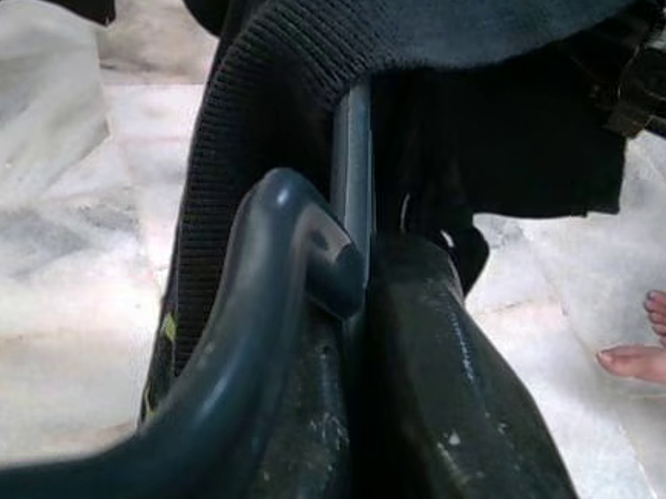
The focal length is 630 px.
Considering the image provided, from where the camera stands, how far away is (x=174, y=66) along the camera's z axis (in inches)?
43.72

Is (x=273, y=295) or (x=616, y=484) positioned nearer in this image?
(x=273, y=295)

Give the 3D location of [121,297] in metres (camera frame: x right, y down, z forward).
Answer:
(-0.308, 0.069, 0.896)

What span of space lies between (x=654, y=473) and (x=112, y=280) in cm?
81.8

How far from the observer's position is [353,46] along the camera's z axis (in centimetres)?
8.7

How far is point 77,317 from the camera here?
0.871 m

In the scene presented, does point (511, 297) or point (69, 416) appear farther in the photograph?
point (511, 297)

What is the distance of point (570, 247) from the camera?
3.572ft

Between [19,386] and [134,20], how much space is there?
27.87 inches

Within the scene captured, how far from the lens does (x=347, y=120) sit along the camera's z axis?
0.085 meters

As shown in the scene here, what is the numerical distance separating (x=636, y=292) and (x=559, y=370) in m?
0.214

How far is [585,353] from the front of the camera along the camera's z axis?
1.001m

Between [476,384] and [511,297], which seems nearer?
[476,384]

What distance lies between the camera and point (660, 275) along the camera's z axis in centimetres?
109.8

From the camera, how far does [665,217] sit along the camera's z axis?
1159 millimetres

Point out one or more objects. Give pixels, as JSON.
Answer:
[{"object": "dark hanger", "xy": [350, 166]}]

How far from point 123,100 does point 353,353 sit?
42.77 inches

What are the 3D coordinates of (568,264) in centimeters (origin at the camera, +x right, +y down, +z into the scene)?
(38.8, 2.4, 107.1)
